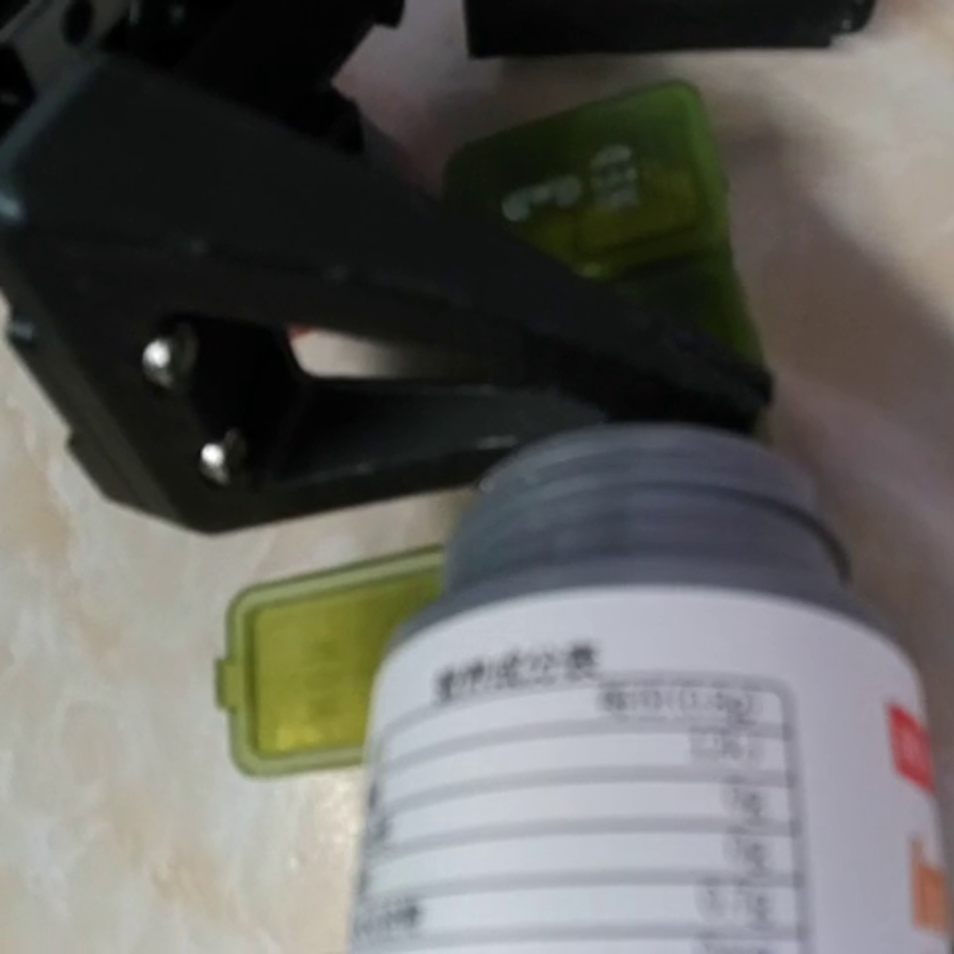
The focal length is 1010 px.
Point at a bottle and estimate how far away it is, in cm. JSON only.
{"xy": [646, 744], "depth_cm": 6.6}
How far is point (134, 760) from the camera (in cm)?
17.2
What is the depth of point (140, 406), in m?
0.105
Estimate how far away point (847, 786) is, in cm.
6.8
